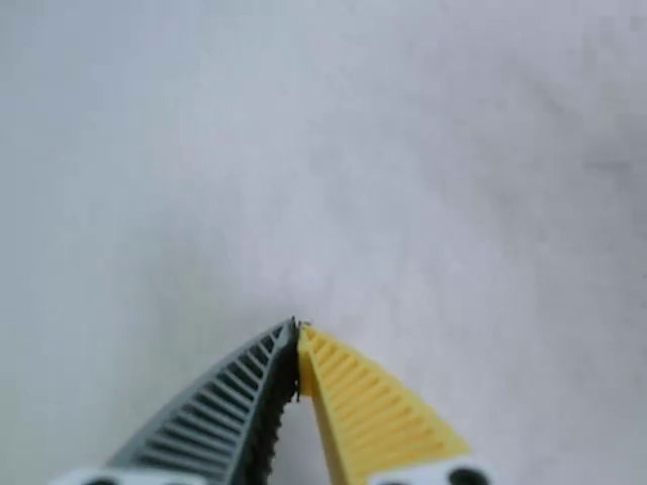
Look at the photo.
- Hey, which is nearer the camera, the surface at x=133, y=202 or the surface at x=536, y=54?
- The nearer to the camera, of the surface at x=133, y=202 and the surface at x=536, y=54, is the surface at x=536, y=54.
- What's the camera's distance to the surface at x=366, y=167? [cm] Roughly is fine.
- The depth of the surface at x=366, y=167 is 18 centimeters.
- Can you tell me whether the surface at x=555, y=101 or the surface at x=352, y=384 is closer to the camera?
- In the comparison between the surface at x=555, y=101 and the surface at x=352, y=384, the closer to the camera is the surface at x=352, y=384.
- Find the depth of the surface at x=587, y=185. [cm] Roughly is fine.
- Looking through the camera, the surface at x=587, y=185 is about 15 centimeters away.
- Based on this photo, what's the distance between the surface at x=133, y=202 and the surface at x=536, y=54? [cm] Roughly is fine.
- The distance of the surface at x=133, y=202 from the surface at x=536, y=54 is about 18 centimeters.
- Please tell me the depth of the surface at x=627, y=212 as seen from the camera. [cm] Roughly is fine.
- The surface at x=627, y=212 lies at roughly 14 centimeters from the camera.
